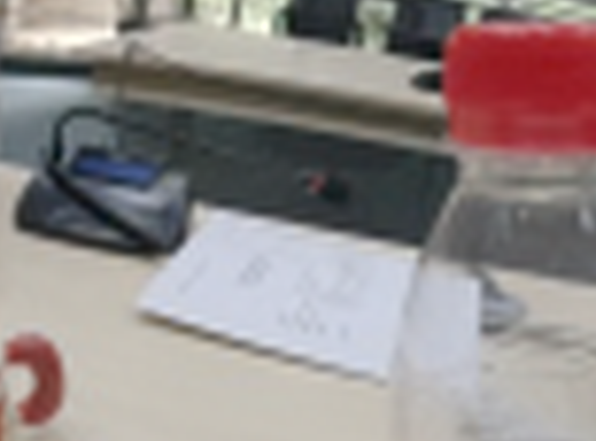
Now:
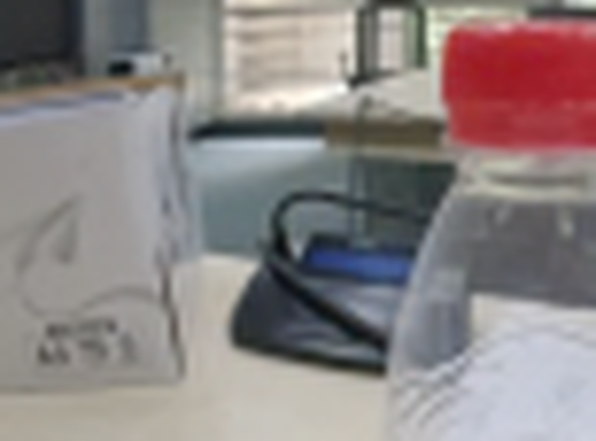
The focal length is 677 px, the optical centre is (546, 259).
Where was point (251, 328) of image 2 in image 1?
[30, 214]
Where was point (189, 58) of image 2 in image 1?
out of view
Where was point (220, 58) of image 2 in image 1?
out of view
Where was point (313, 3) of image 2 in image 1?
out of view
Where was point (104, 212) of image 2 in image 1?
out of view
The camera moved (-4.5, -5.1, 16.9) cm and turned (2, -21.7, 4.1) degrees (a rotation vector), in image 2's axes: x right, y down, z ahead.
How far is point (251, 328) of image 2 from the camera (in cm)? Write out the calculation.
Same point in image 1: (30, 214)
Lens distortion: too large to triangulate
Estimated depth ≈ 51.9 cm
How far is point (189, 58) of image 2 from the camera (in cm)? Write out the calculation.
Same point in image 1: out of view, so can't triangulate
Estimated depth ≈ 410.2 cm
